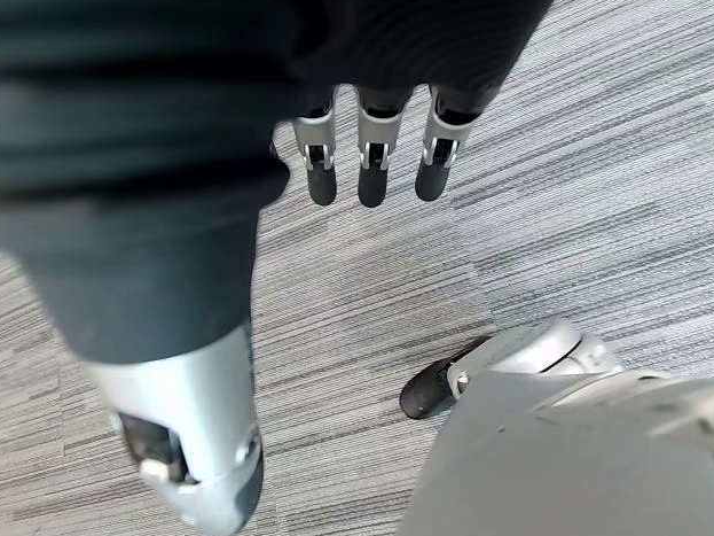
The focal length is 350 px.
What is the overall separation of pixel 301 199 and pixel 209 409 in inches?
21.95

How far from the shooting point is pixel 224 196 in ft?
0.202

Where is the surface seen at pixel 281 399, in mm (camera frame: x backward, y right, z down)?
(-601, -134, 234)

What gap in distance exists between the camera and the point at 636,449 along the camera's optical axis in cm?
13.8

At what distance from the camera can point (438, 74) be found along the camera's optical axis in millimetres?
76

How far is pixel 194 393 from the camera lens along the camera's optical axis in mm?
114

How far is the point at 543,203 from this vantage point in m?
0.533

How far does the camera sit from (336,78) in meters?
0.070

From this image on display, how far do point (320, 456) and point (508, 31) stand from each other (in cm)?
63.0

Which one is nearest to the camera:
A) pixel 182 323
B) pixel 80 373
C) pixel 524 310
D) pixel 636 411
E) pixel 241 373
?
pixel 182 323

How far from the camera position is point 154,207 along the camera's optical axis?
5.7 cm

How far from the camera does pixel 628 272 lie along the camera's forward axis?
0.491 m

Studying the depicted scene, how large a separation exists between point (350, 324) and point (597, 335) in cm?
36.0

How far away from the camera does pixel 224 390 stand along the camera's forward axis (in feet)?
0.398

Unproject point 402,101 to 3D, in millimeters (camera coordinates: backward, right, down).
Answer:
(-135, 17, -63)

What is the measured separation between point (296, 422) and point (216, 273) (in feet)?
1.919

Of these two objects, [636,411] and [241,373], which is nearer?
[241,373]

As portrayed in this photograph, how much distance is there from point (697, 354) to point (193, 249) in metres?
0.625

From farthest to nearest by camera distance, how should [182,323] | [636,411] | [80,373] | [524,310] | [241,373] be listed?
[80,373] > [524,310] > [636,411] > [241,373] > [182,323]

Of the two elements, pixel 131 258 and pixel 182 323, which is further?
pixel 182 323

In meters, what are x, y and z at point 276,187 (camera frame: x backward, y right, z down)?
(-0.069, -0.016, -0.016)

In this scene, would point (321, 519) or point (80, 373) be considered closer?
point (321, 519)

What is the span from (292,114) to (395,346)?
52.4 cm
